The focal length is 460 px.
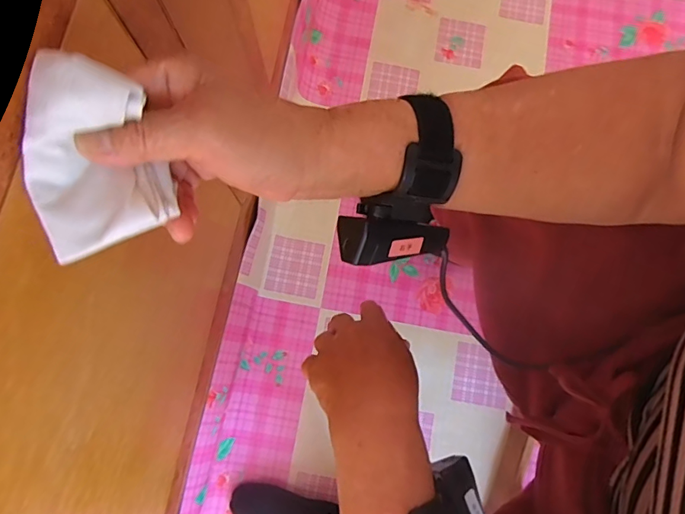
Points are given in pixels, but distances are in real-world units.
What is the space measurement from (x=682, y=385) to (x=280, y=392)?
566 mm

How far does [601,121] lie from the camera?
10.00 inches

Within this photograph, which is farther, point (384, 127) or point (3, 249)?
point (384, 127)

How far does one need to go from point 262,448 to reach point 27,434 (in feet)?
1.67

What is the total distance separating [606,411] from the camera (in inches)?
13.05

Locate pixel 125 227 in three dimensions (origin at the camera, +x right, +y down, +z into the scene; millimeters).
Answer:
(-97, -13, 205)

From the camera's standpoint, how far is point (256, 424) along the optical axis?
2.308 ft

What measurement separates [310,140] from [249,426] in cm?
58.5

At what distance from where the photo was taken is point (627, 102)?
247 mm

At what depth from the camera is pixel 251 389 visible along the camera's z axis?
0.71 metres

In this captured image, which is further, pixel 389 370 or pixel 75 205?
pixel 389 370

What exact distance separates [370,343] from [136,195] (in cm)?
19.3

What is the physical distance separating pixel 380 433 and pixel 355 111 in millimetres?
189

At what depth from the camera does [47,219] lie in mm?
200

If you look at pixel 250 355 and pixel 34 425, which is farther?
pixel 250 355

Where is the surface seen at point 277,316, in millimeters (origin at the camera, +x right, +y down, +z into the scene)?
(-105, 96, 736)

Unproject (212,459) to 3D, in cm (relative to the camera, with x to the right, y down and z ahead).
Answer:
(-19.2, 29.9, 67.6)

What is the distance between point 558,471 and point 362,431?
0.589 ft

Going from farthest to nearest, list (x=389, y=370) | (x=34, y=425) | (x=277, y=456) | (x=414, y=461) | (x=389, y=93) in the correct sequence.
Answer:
(x=389, y=93)
(x=277, y=456)
(x=389, y=370)
(x=414, y=461)
(x=34, y=425)

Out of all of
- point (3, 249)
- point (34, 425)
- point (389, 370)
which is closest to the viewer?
point (3, 249)

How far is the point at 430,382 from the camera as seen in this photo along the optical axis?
0.73m

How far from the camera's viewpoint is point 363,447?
0.902 ft

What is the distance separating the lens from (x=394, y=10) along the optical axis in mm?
887
